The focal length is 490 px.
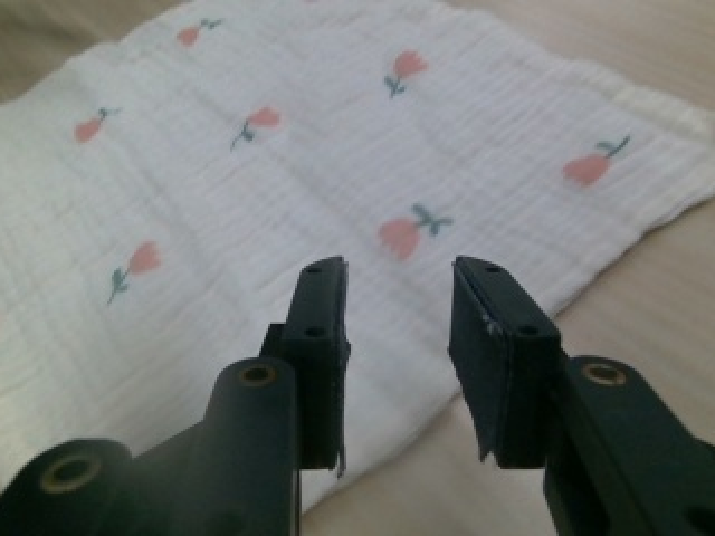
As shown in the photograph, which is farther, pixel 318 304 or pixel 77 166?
pixel 77 166

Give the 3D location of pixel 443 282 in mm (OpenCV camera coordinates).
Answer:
(29, 5, 163)

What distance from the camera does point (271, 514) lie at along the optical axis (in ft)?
0.148

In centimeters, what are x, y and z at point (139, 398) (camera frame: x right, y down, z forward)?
(-7.2, 4.3, 15.9)

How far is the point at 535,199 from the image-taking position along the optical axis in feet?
0.571

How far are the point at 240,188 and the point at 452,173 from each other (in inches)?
3.39

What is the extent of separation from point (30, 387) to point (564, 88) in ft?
0.768

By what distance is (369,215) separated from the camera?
0.599 feet

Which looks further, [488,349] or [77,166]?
[77,166]

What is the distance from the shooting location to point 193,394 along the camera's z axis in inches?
6.16

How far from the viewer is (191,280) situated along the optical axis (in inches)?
7.10

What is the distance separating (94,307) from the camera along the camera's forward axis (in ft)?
0.595

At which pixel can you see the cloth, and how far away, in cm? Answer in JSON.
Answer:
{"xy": [253, 190], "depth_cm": 19.8}

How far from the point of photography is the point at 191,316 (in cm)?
17.2

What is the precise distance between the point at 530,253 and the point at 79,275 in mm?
170

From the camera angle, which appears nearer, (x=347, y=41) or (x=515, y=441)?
(x=515, y=441)

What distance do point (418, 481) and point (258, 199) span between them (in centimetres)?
12.0

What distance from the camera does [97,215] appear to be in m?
0.206
